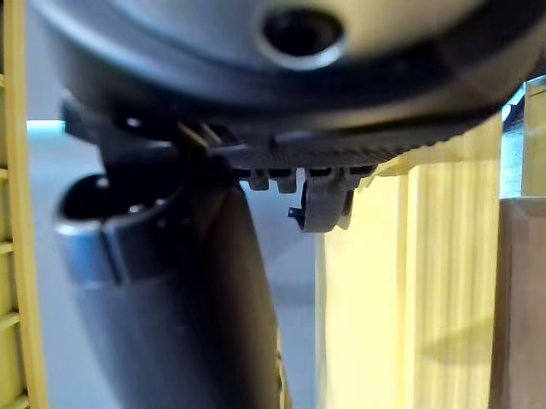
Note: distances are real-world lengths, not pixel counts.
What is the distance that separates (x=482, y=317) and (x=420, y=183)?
61 millimetres

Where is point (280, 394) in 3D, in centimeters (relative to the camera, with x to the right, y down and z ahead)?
(0.0, 6.2, 8.6)

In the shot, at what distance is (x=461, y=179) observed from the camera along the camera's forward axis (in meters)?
0.098

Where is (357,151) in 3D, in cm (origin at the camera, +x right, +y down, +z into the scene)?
(2.1, -1.6, 6.8)

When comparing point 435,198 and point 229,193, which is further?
point 435,198

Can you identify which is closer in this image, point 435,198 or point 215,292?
point 215,292

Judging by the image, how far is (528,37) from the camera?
0.154ft

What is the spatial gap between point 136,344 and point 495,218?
0.124 meters

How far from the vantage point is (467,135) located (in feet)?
0.311

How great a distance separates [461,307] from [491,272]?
1.8 cm

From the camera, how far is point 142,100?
2.03 inches

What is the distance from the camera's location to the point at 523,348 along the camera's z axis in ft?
0.393

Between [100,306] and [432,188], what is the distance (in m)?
0.108

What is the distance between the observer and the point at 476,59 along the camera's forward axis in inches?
1.95

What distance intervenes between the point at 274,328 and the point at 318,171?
0.059m

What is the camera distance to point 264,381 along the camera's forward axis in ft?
0.231

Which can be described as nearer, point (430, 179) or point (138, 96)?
point (138, 96)

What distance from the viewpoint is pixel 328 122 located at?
0.182 feet

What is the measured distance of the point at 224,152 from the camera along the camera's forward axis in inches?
2.63

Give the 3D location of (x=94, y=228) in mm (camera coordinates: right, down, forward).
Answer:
(-32, 3, 45)

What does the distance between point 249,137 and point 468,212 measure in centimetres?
9.1
